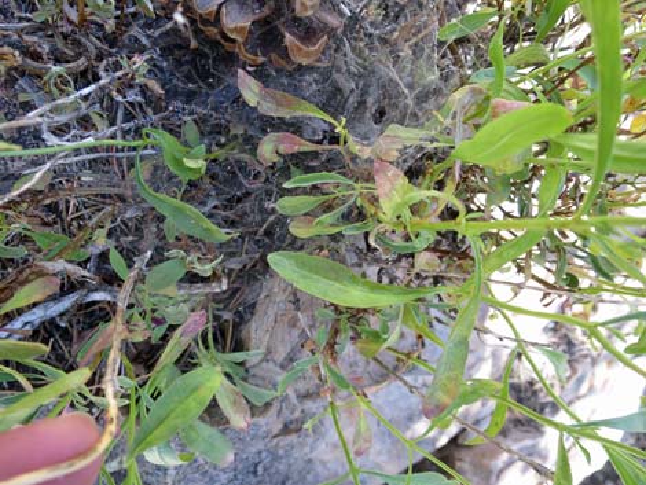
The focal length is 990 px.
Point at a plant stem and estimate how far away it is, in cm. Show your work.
Location: (344, 444)
Opposite edges: (330, 400), (358, 484)
Size in pixels = √((358 - 330)² + (484 - 400)²) = 89 px
Physical size ≈ 2.2 cm
Depth = focal length · physical size / size in pixels = 990 · 2.2 / 89 = 24.5 cm
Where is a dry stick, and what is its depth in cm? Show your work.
Location: (474, 429)
Opposite edges: (373, 359), (551, 478)
Size in pixels = √((551 - 373)² + (478 - 359)²) = 214 px
Physical size ≈ 5.5 cm
Depth = focal length · physical size / size in pixels = 990 · 5.5 / 214 = 25.4 cm
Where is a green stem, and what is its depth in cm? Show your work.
Location: (536, 368)
Opposite edges: (498, 309), (579, 422)
Size in pixels = √((579 - 498)² + (422 - 309)²) = 139 px
Physical size ≈ 3.4 cm
Depth = focal length · physical size / size in pixels = 990 · 3.4 / 139 = 24.2 cm
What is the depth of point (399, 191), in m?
0.219
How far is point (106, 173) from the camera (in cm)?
26.1
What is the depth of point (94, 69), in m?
0.255
